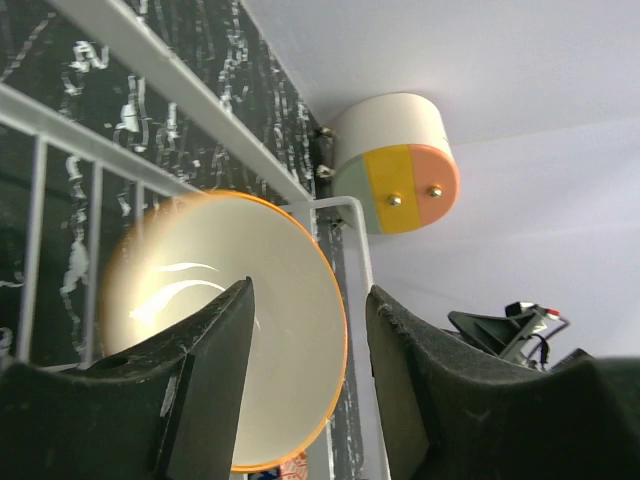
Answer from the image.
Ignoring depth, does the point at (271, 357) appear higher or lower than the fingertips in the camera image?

lower

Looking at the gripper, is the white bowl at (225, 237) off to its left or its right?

left

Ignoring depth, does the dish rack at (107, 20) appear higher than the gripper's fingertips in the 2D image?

yes

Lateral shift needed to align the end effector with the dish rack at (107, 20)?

left 0.053 meters

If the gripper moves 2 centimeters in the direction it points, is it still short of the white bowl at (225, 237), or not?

yes

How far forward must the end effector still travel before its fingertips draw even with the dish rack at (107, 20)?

0.028 meters

